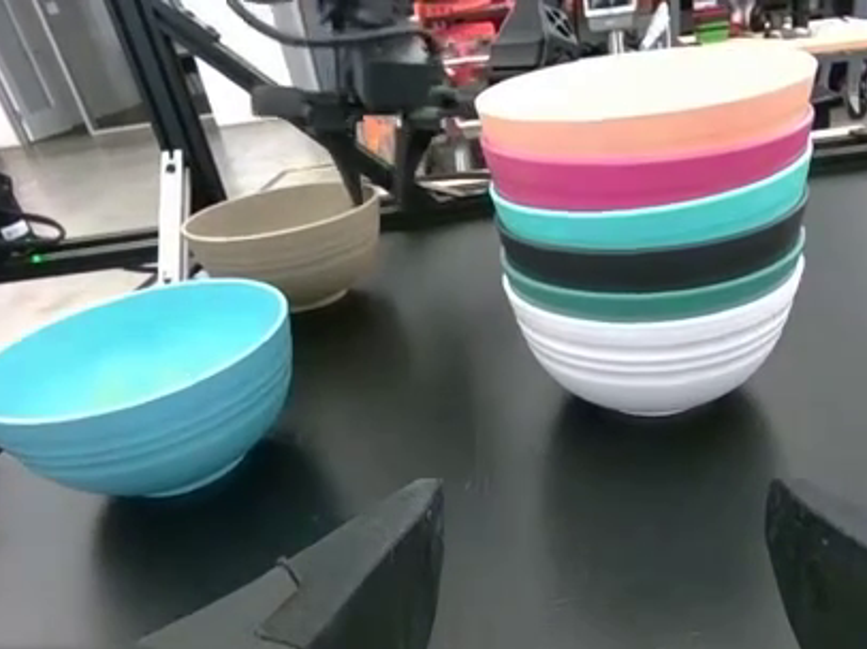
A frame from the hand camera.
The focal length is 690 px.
Operator: In the photo, is the light blue bowl at column 109, row 434 further right or further left than the magenta bowl at column 541, row 182?
Robot: left
Operator: Give the horizontal direction the white bowl at column 650, row 370 has to move in to be centred in the image.
Robot: left
Operator: Up or down in the image: which way must the magenta bowl at column 541, row 182 move to reach the light blue bowl at column 109, row 434?
Robot: down
Operator: Which way, up or down in the image, would the magenta bowl at column 541, row 182 have to slide to end up at the white bowl at column 650, row 370?
Robot: down
